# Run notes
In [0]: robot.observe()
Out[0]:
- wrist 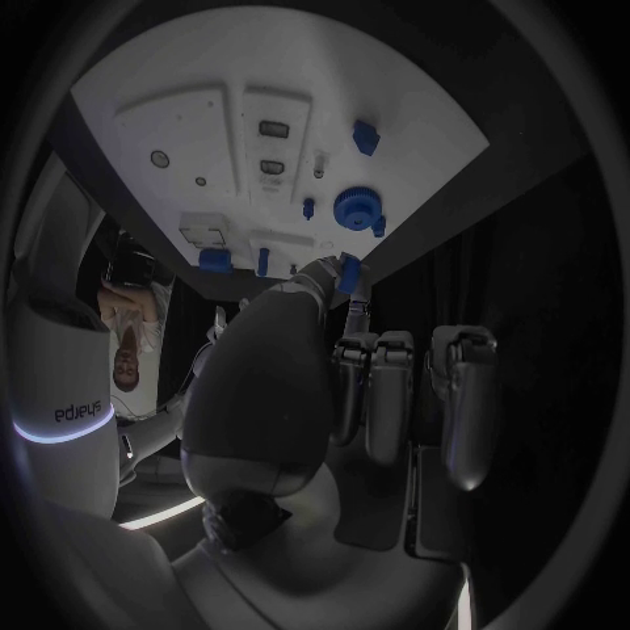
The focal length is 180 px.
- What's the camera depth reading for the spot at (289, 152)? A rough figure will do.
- about 5 inches
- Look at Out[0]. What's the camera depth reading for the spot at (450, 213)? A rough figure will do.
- about 7 inches
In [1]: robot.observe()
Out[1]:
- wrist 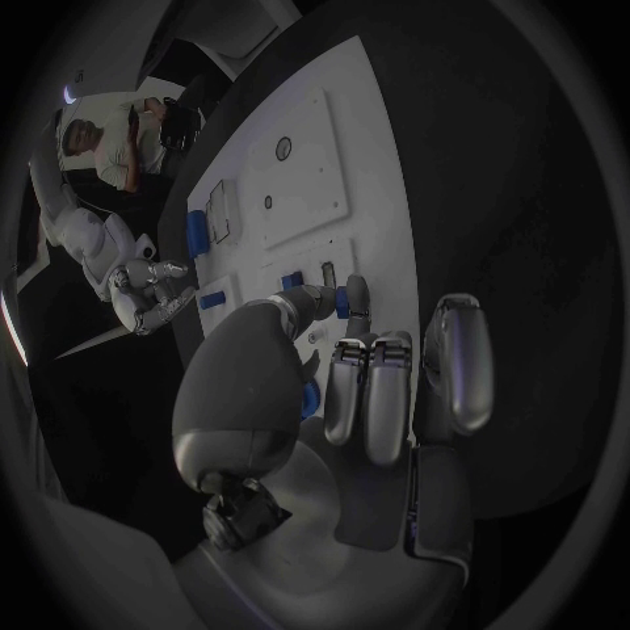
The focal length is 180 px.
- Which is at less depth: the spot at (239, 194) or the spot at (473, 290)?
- the spot at (473, 290)
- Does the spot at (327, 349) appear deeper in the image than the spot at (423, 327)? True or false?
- true
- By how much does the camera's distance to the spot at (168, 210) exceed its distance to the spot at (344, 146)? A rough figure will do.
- about 10 inches
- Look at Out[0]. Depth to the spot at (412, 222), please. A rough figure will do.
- about 8 inches
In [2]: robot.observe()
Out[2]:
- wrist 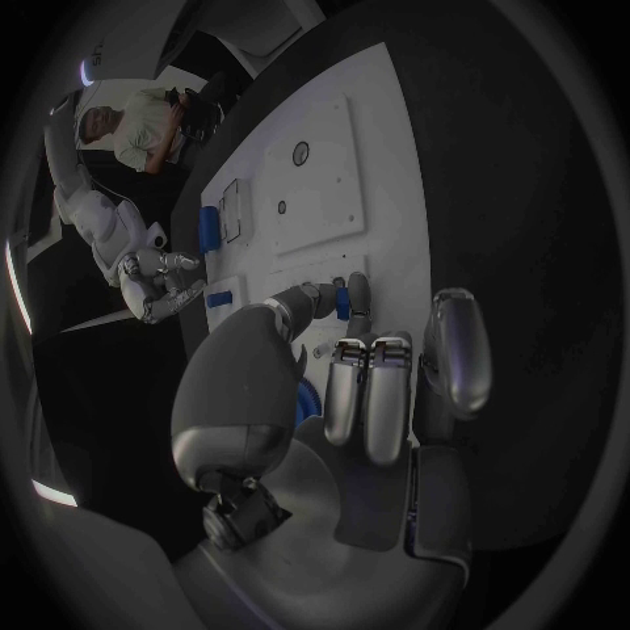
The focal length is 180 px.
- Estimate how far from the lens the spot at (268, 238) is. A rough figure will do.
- about 9 inches
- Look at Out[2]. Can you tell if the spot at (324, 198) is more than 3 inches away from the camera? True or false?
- true
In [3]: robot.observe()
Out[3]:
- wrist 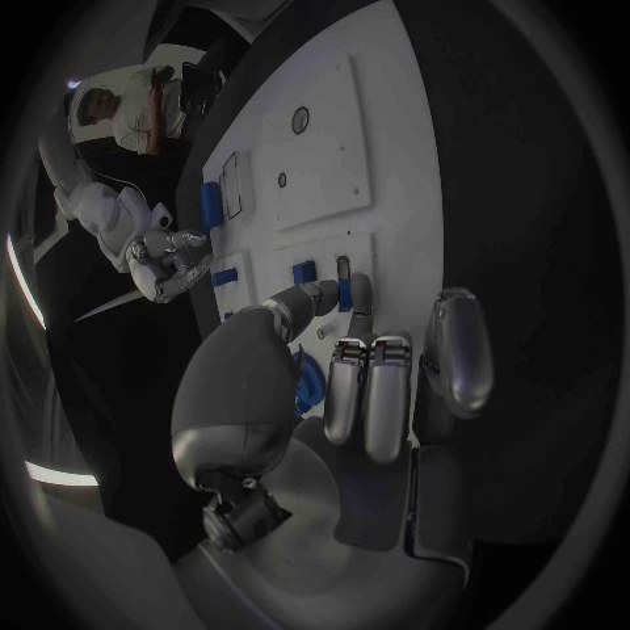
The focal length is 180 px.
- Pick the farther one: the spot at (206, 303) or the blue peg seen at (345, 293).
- the spot at (206, 303)
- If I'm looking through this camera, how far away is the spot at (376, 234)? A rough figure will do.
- about 5 inches
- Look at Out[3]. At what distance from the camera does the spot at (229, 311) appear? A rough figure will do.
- about 13 inches
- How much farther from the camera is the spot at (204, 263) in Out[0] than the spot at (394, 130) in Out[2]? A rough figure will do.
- 6 inches
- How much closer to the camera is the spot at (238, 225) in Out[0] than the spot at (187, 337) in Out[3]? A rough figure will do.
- 18 inches
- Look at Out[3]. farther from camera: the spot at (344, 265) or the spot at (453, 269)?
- the spot at (344, 265)
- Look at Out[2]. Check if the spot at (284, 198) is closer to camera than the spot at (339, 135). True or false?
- false
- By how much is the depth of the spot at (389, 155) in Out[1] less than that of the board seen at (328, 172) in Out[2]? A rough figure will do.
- 1 inch
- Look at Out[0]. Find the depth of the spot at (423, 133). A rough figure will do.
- about 4 inches
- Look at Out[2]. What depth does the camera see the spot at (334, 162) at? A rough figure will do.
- about 6 inches
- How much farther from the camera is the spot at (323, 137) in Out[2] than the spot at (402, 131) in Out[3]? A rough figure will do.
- 2 inches
